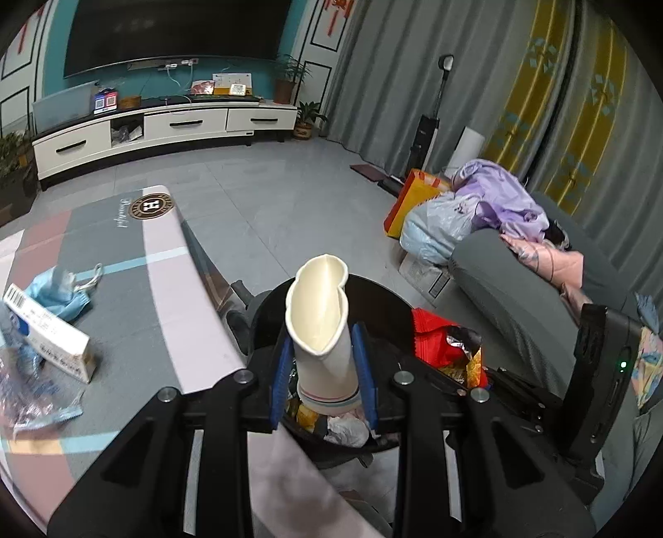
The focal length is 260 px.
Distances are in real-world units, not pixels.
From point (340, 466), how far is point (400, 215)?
1.08 metres

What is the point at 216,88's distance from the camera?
147.1 cm

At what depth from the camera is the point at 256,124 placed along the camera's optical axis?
1.69 m

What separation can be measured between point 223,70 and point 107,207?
1.82 m

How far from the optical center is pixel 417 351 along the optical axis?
165 mm

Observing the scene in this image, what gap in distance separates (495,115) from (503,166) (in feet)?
1.19

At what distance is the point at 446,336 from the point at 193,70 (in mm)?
2117

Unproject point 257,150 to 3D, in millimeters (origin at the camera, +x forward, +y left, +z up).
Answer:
(1741, 475, 872)

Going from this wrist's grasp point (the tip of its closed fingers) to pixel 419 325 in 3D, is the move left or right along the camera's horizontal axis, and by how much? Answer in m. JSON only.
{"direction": "right", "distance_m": 0.072}

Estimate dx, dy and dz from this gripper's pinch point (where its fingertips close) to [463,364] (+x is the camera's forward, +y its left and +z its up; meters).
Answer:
(0.010, -0.095, -0.031)

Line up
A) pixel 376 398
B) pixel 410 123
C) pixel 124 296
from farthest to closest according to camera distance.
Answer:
pixel 410 123
pixel 124 296
pixel 376 398

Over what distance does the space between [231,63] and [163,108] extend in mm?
696

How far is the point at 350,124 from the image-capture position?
7.162 ft

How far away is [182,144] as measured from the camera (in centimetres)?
144.9

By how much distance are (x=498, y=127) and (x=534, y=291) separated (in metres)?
1.34

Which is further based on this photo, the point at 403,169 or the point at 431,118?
the point at 403,169

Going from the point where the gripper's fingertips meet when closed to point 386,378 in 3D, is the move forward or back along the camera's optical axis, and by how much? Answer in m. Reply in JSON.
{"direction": "back", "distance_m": 0.054}

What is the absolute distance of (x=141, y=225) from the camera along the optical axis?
0.31 m

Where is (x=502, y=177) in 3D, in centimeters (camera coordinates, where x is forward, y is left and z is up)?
(89.8, -83.3, 40.5)

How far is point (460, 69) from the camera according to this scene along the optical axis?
1.19 m

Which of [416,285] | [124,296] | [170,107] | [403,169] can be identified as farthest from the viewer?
[403,169]

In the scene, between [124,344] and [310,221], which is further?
[310,221]

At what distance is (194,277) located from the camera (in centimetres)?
27.5

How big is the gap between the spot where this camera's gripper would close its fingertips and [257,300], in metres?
0.41

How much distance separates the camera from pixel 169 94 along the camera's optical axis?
4.186 ft

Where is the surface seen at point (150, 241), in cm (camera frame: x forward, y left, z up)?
(29.4, 23.6, 3.4)

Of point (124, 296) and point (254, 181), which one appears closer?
point (124, 296)
